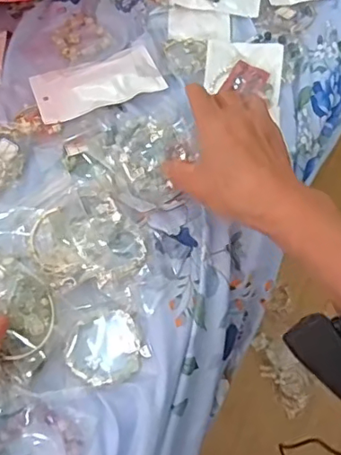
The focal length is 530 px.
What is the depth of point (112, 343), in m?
0.395
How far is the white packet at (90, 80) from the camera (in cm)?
54.3
